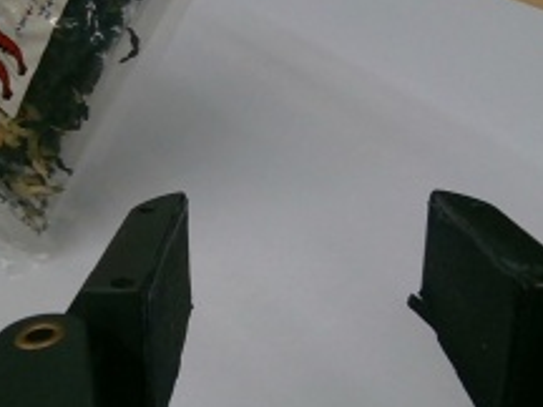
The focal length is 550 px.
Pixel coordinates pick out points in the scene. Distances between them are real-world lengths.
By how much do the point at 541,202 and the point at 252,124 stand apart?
7.08 inches

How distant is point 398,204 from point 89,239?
6.84 inches

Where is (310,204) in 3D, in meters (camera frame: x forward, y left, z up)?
(0.310, -0.022, -0.001)

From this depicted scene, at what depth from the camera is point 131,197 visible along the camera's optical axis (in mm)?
327

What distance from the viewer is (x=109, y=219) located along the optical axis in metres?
0.32

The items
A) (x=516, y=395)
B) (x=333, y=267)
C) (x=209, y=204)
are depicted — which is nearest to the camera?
(x=516, y=395)

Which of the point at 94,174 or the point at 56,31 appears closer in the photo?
the point at 56,31

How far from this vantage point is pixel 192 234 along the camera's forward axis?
302 millimetres

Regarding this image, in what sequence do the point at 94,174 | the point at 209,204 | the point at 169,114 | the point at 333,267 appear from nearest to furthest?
1. the point at 333,267
2. the point at 209,204
3. the point at 94,174
4. the point at 169,114

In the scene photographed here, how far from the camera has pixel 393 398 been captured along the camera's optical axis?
0.751 feet

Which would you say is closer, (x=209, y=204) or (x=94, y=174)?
(x=209, y=204)

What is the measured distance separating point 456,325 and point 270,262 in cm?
19.9

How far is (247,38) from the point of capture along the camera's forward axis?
1.439 ft

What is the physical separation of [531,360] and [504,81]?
0.34 meters

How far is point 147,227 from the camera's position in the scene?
0.09 meters

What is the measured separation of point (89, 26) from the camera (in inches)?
9.49

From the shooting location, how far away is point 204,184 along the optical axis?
1.078 ft

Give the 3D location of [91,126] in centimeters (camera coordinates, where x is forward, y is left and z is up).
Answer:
(26.1, 8.7, 3.7)

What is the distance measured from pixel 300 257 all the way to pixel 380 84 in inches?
6.33

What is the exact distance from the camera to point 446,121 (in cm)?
34.7

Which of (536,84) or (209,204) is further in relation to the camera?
(536,84)

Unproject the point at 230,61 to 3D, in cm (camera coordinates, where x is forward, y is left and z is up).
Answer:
(41.7, 3.2, 10.9)
